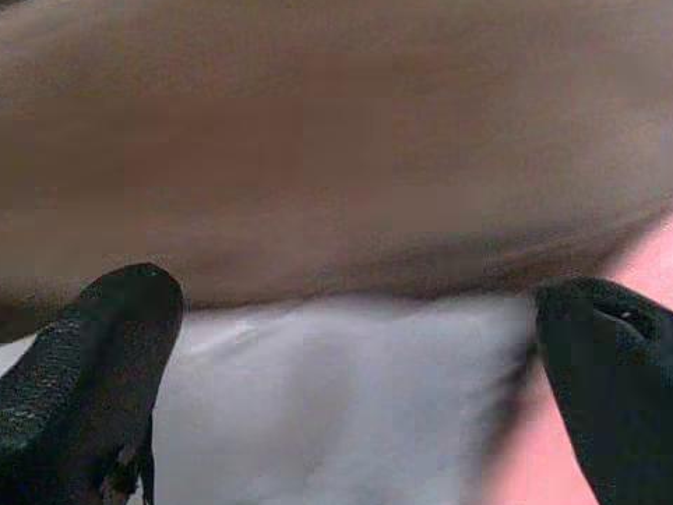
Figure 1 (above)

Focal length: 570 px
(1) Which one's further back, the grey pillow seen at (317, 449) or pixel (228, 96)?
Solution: pixel (228, 96)
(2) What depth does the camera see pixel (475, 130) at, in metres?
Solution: 0.282
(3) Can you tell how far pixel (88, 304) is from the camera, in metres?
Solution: 0.078
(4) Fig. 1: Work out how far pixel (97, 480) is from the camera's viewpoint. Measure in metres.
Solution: 0.067
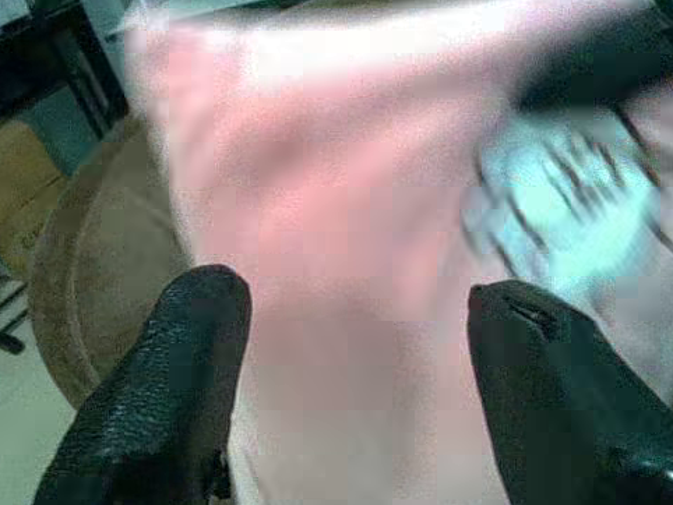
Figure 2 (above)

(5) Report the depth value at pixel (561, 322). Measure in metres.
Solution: 0.080
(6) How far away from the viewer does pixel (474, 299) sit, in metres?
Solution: 0.100
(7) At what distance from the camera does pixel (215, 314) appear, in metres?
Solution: 0.077
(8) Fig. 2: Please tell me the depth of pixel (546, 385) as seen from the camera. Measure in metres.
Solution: 0.073
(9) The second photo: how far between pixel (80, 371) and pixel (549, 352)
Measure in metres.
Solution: 0.592
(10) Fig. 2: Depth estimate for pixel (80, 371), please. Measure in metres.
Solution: 0.575
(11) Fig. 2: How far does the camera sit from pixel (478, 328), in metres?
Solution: 0.098
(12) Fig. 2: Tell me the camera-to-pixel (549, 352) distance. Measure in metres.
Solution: 0.074
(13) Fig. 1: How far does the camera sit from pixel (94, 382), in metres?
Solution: 0.065
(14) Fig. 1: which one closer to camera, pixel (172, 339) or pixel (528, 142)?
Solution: pixel (172, 339)
